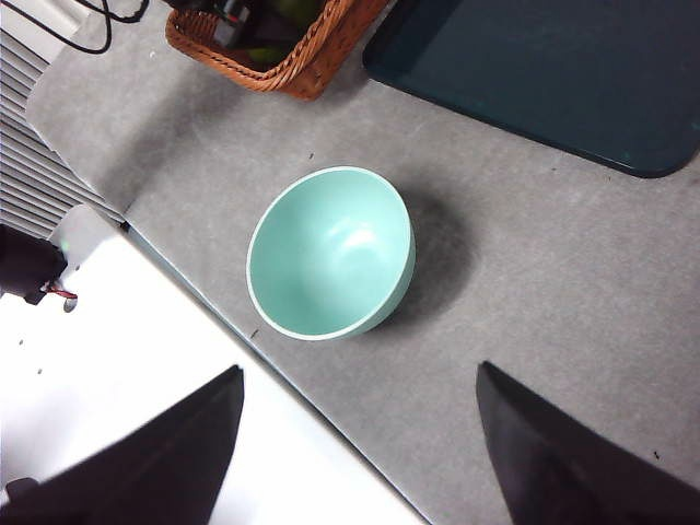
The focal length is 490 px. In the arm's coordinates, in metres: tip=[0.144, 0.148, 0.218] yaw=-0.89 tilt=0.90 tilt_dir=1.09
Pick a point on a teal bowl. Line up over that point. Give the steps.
Teal bowl: pixel (329, 252)
Spot straight below the gripper: (513, 445)
Gap right in the picture: about -0.116 m
Gap up in the picture: about 0.141 m
Picture right, in the arm's axes = (cos(yaw), sin(yaw)) = (cos(-0.89), sin(-0.89)) = (0.629, -0.777)
Picture up, in the arm's axes = (-sin(yaw), cos(yaw)) = (0.777, 0.629)
Move = gap right * picture right + gap up * picture up = -0.116 * (0.629, -0.777) + 0.141 * (0.777, 0.629) = (0.037, 0.179) m
New position = tip + move = (0.144, 0.148) + (0.037, 0.179) = (0.181, 0.327) m
Length of the move = sqrt(0.037^2 + 0.179^2) = 0.183 m
Already lined up (within 0.02 m)? 0.183 >= 0.02, so no
